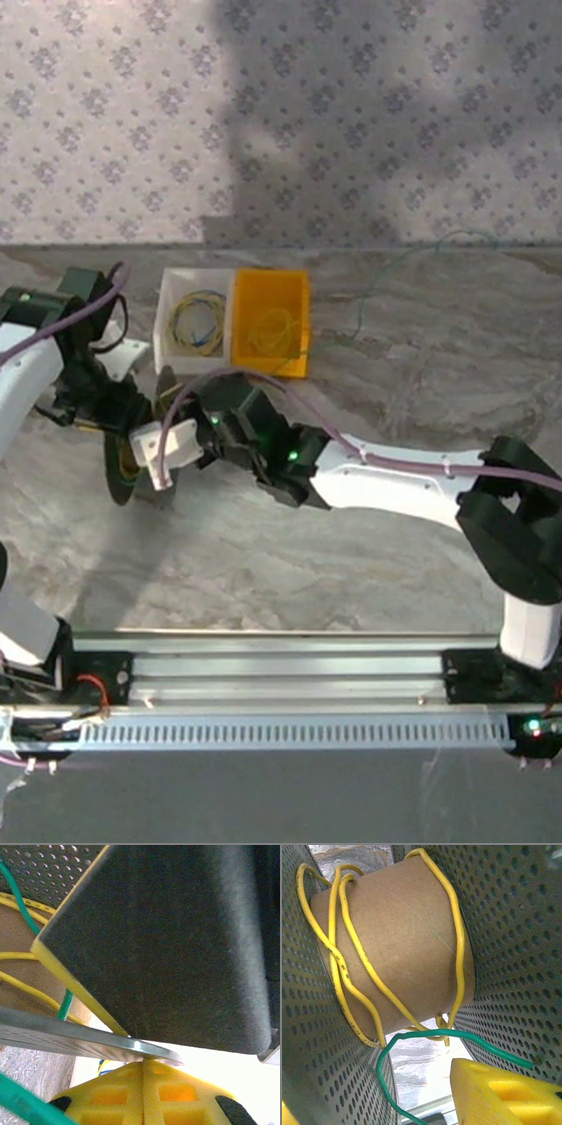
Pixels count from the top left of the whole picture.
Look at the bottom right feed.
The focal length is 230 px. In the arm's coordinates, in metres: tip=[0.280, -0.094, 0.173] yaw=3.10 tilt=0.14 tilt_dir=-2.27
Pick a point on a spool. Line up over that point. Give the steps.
Spool: pixel (397, 944)
Where the gripper would land: (378, 969)
Offset right in the image ~ 0.006 m
Offset up in the image ~ 0.045 m
Image right, in the arm's axes = (cos(yaw), sin(yaw)) = (cos(3.10), sin(3.10)) = (-0.999, 0.042)
Image up, in the arm's axes = (-sin(yaw), cos(yaw)) = (-0.042, -0.999)
Move = offset right * image right + offset up * image up = 0.006 * (-0.999, 0.042) + 0.045 * (-0.042, -0.999) = (-0.008, -0.045) m
Goal = tip + move = (0.280, -0.094) + (-0.008, -0.045) = (0.272, -0.139) m
Distance to move = sqrt((-0.008)**2 + (-0.045)**2) = 0.046 m
Lined up before moving (within 0.02 m)? 0.046 >= 0.02, so no
